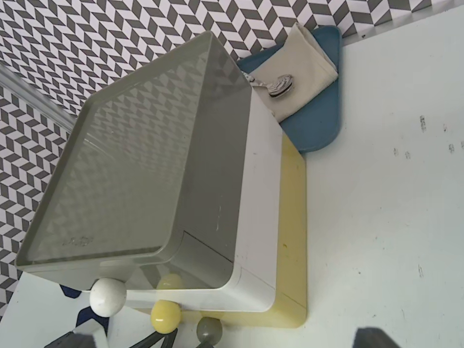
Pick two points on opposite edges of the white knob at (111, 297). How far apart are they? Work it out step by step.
Actual span ≈ 2.7 cm
Endpoints: (89, 297), (125, 297)
Apparent span = 125 - 89 = 36 px
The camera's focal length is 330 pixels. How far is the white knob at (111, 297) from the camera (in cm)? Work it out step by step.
Depth = focal length * actual span / apparent span = 330 * 2.7 / 36 = 24.8 cm
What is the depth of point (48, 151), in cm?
84.9
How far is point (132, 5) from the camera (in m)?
0.558
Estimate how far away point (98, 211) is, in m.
0.255
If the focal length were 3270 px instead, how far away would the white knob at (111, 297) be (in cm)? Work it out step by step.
Depth = focal length * actual span / apparent span = 3270 * 2.7 / 36 = 245.2 cm
